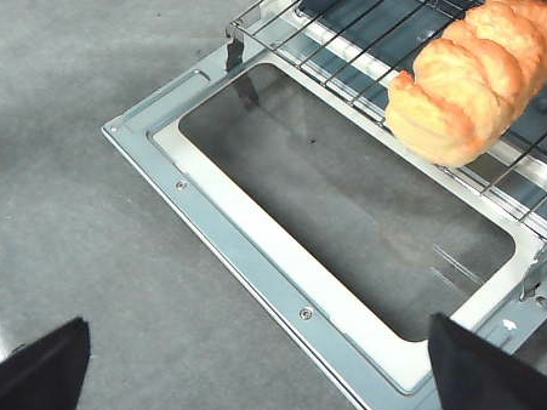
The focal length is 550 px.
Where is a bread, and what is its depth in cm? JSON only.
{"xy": [479, 75], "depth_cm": 26.3}
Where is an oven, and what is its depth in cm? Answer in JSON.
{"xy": [358, 239], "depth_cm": 35.9}
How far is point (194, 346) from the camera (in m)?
0.337
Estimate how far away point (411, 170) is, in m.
0.380
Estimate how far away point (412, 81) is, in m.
0.273
